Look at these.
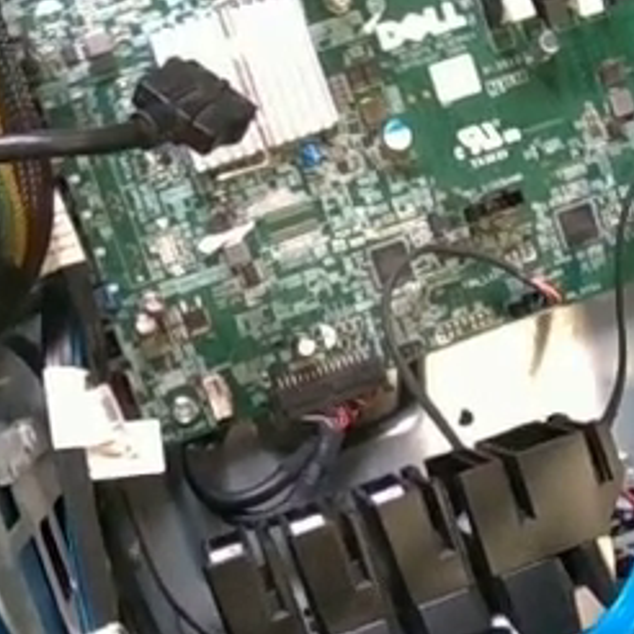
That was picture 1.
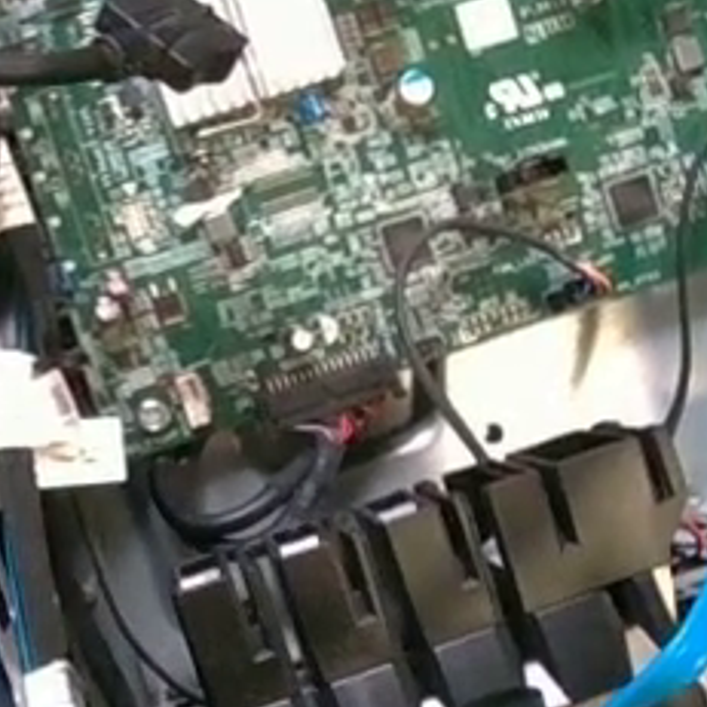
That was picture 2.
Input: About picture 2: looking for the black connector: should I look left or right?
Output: left
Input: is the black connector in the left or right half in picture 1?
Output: left
